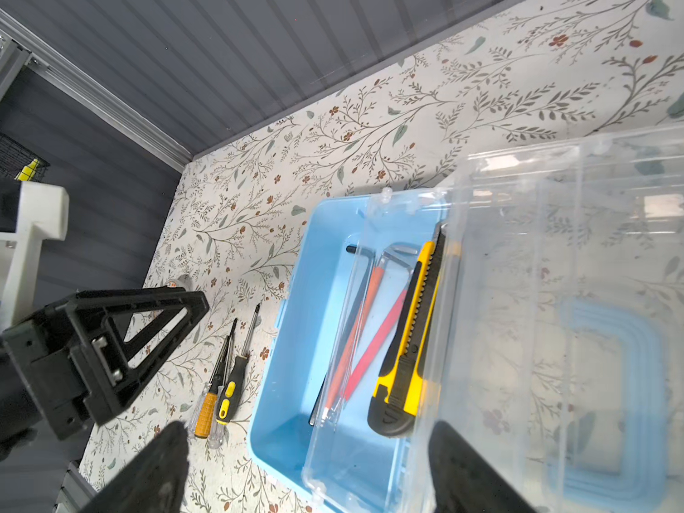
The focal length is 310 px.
If you faced the camera, which of your ears, right or left, would be nearer to the blue handle at 614,400? Left
I want to add a text label beside the blue handle at 614,400 on its side away from the gripper. Should it go to the left or right of the blue handle at 614,400? Right
